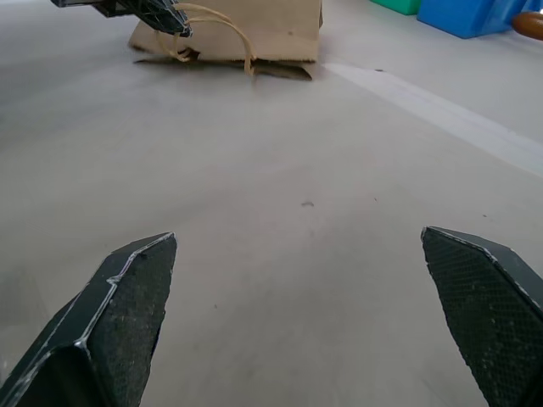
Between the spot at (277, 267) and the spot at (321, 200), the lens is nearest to the spot at (277, 267).
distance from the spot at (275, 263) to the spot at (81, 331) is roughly 12.4 centimeters
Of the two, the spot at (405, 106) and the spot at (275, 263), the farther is the spot at (405, 106).
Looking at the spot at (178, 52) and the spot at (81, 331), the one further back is the spot at (178, 52).
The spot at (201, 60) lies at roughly 34.2 centimeters from the camera.
